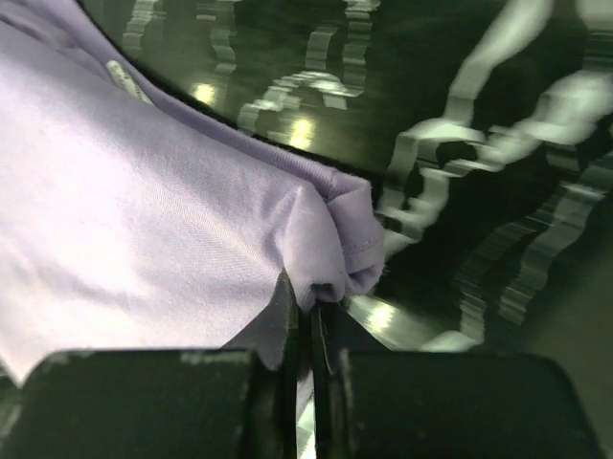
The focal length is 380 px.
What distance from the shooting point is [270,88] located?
0.139 meters

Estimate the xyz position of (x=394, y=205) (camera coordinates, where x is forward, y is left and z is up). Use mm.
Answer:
(135, -30, 10)

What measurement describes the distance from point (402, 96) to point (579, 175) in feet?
0.192

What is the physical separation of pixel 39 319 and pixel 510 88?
25.1 centimetres

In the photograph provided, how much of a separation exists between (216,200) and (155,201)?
3.0 centimetres

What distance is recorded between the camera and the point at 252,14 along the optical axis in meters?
0.133

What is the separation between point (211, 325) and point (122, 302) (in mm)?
51

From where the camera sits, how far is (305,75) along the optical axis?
0.132 m

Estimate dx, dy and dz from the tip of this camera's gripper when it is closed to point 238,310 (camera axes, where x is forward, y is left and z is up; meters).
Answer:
(0.009, 0.029, -0.013)

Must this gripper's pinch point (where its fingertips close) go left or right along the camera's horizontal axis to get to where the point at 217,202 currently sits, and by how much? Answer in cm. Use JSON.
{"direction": "left", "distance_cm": 3.4}

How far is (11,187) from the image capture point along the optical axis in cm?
18.8

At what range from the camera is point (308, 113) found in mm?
136

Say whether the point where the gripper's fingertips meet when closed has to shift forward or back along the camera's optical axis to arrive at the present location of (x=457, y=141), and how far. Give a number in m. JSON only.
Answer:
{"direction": "back", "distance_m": 0.029}

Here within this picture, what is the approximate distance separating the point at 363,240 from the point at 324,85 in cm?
5.6

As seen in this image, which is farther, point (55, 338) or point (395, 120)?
point (55, 338)

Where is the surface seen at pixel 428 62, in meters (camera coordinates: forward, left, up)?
(0.116, -0.037, 0.054)

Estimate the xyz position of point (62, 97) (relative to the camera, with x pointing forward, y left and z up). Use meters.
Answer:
(0.156, 0.104, 0.058)

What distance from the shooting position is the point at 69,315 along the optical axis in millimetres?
198

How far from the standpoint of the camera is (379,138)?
0.424 feet

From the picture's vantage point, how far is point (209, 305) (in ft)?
0.535

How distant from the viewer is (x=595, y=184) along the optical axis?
110 mm

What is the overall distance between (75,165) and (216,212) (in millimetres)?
75

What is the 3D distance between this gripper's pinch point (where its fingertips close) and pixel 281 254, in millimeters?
17

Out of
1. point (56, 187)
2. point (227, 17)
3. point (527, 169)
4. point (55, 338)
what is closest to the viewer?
point (527, 169)

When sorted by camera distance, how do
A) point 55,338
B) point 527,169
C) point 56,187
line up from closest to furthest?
point 527,169
point 56,187
point 55,338

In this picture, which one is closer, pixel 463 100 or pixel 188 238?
pixel 463 100

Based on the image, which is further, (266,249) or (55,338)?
(55,338)
